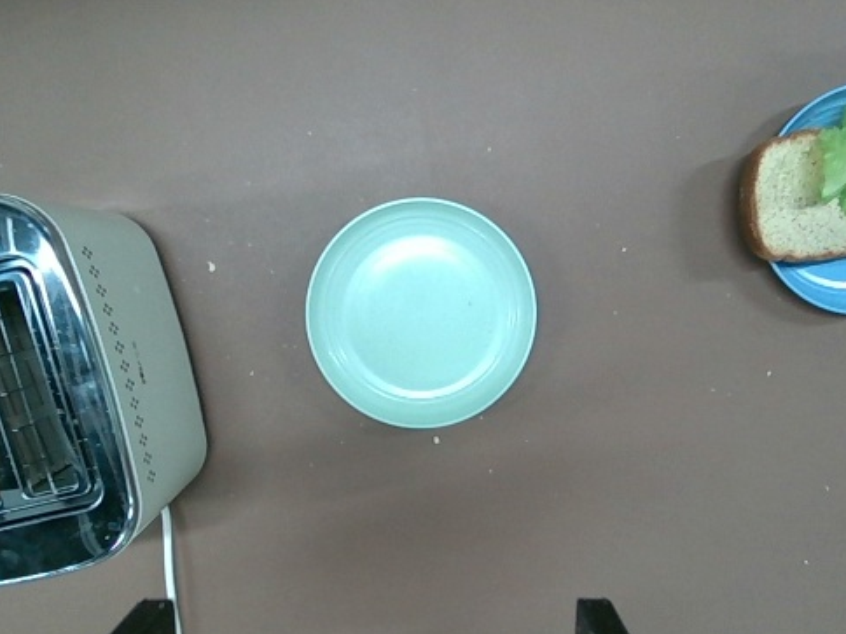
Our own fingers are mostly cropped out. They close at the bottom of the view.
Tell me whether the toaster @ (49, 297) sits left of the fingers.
Yes.
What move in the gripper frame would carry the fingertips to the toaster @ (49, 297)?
8.7 inches left, then 3.0 inches up, then 10.2 inches forward.
